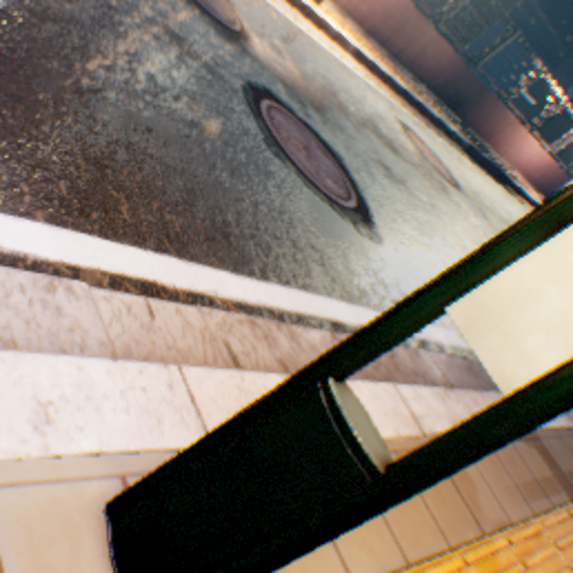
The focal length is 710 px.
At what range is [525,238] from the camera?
3.43ft

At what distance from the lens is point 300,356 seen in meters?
2.99

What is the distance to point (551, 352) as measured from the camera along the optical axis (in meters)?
1.02

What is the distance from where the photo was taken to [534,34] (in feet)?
226

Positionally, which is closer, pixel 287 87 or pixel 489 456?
pixel 489 456

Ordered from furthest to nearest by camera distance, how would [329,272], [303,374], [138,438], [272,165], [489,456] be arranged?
1. [272,165]
2. [329,272]
3. [489,456]
4. [138,438]
5. [303,374]

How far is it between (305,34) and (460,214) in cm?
308

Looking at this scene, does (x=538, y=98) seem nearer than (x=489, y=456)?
No

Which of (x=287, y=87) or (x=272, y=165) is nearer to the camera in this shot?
(x=272, y=165)

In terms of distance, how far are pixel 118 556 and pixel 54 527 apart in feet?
0.43

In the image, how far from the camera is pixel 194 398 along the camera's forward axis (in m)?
1.82

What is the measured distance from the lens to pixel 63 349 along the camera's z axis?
1820 mm

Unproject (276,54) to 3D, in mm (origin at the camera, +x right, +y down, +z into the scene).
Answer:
(-123, -2309, 6857)

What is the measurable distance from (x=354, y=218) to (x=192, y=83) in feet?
5.23

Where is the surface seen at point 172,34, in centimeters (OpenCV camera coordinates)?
(-76, -168, 447)

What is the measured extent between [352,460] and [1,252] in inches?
47.0

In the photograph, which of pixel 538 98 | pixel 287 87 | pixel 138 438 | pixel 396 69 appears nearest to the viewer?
pixel 138 438

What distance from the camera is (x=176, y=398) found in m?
1.76

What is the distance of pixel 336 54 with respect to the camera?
10.5 metres

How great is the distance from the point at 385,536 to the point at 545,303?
1.36 metres

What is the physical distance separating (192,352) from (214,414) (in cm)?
51

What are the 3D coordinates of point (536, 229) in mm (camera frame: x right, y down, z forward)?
(327, -86, 1041)

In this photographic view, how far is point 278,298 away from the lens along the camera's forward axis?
3205 mm
